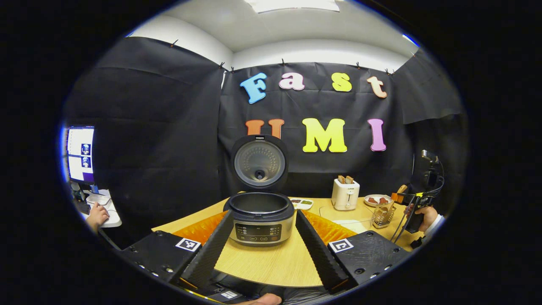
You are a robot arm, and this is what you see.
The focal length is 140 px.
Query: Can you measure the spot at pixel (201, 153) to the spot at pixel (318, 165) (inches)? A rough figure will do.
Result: 36
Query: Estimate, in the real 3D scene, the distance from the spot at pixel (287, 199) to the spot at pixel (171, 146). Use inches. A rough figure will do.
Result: 34
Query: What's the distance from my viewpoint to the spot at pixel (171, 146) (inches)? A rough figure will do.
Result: 31
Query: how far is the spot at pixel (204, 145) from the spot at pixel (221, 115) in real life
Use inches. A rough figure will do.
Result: 14
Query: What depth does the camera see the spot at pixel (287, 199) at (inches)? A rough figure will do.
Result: 17
